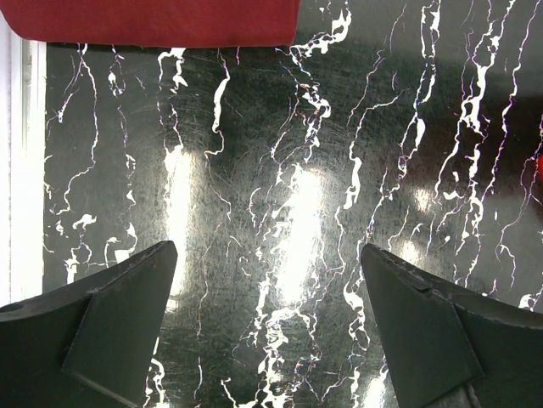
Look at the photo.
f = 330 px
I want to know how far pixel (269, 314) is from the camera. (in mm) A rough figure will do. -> 355 mm
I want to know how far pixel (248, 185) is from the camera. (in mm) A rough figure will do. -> 320 mm
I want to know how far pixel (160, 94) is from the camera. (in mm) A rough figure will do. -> 292 mm
